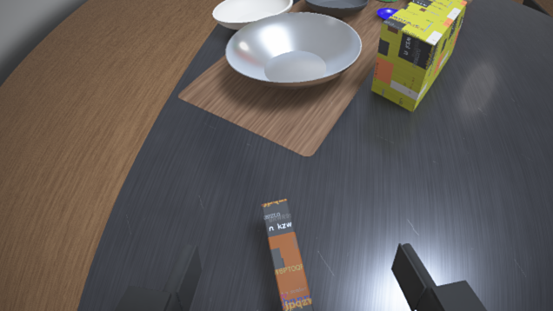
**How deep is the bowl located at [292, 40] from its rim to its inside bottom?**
4.3 cm.

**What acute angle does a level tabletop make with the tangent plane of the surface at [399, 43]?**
90°.

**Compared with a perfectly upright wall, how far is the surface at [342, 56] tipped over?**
49°.

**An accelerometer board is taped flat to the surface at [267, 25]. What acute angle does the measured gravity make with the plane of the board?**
36°.

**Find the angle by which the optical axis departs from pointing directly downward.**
36°.

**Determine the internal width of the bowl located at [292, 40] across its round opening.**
16.5 cm.

